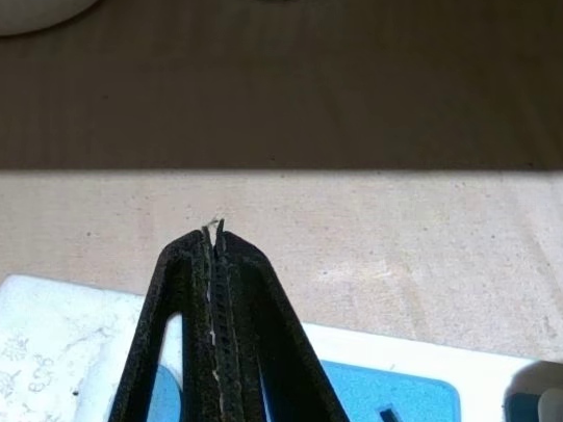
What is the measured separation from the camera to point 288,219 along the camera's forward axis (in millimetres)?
216

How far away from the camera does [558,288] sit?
0.699 feet

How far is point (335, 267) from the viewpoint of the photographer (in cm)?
20.6

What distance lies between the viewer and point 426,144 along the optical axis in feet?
0.809

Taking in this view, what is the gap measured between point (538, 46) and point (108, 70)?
16.7cm

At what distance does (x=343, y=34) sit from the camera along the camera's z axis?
0.281 m

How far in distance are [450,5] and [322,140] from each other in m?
0.100

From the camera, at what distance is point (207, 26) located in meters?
0.272

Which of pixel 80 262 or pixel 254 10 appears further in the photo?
pixel 254 10

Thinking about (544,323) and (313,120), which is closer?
(544,323)

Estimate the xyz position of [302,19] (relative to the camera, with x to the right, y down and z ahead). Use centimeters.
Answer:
(0.7, -7.6, 28.3)

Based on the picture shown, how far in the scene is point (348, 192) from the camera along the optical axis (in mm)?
227

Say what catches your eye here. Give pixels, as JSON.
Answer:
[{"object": "power strip", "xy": [25, 415]}]

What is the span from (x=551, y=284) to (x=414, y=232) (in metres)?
0.041

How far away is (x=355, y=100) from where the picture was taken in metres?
0.257

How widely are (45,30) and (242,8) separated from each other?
0.080 meters

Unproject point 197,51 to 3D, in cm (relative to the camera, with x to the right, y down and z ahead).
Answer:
(-3.3, -6.0, 26.2)
